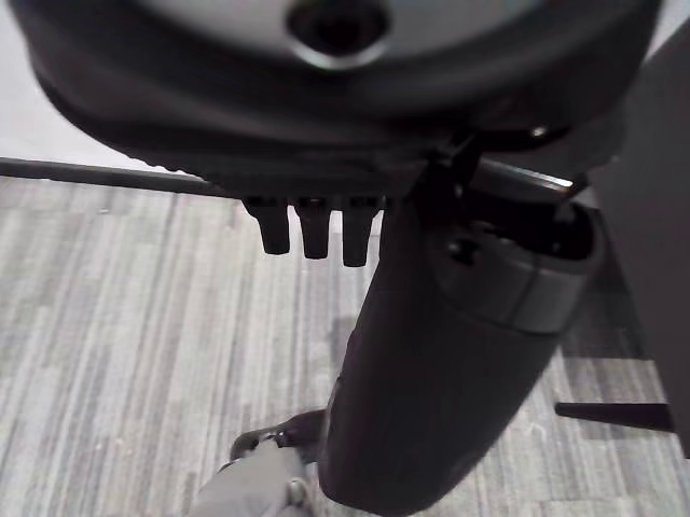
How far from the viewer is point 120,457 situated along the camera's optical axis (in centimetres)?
51.1

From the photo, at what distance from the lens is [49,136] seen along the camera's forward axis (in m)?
0.570

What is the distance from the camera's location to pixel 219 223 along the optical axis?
663mm

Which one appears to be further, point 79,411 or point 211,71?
point 79,411

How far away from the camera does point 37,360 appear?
542 mm

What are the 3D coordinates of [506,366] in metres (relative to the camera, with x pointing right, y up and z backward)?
(0.033, -0.020, -0.067)

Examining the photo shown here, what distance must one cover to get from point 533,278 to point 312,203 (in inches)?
2.68

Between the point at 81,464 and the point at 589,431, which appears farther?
the point at 589,431

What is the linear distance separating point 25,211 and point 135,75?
0.828 meters

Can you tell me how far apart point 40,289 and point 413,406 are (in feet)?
2.493

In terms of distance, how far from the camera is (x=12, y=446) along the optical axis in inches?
19.58

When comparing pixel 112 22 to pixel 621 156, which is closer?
pixel 112 22

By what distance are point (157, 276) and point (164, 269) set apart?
0.053ft

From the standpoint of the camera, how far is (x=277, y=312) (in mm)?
612

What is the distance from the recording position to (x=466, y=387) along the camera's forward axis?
0.239 ft

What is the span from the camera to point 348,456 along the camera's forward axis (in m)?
0.121

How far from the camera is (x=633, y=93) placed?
1.544 feet

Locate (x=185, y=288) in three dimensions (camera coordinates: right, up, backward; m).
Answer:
(-0.305, -0.033, -0.611)

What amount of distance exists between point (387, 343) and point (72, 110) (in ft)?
0.277

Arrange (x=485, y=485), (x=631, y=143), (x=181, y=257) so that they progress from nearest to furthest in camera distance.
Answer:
(x=631, y=143)
(x=485, y=485)
(x=181, y=257)

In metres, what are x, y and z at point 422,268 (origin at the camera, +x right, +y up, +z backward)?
(0.015, 0.000, -0.066)

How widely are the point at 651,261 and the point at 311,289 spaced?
0.527 m

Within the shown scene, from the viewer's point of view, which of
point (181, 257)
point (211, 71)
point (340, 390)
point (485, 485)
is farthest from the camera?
point (181, 257)
